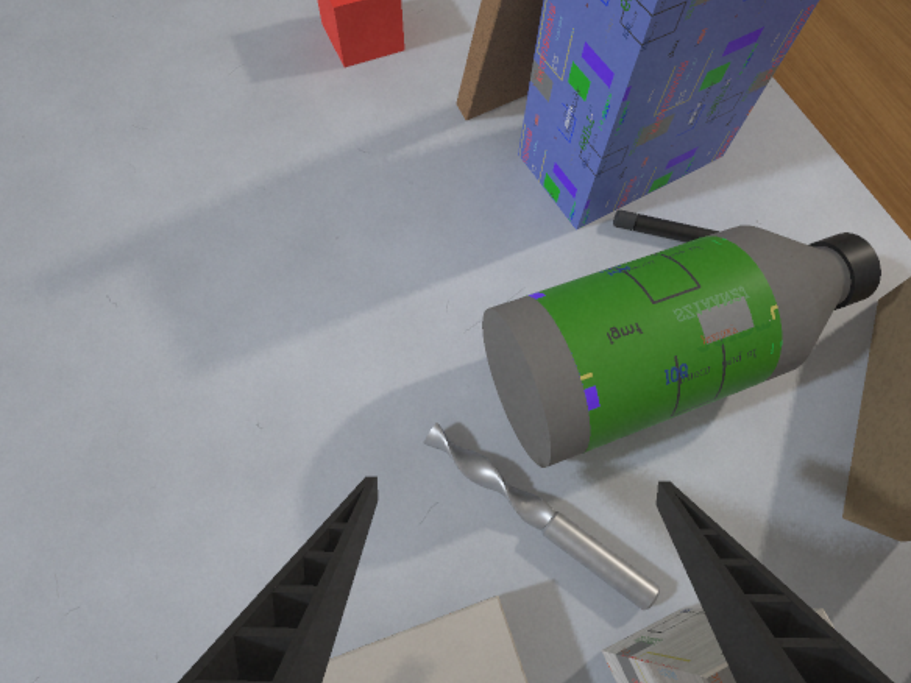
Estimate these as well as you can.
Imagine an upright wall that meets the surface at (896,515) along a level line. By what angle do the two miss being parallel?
0°
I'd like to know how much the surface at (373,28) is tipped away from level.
90°
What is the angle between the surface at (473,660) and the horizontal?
0°
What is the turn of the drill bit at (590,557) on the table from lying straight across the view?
37°
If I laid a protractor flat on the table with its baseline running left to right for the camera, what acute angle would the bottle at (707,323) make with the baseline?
21°
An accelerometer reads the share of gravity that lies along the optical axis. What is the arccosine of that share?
24°
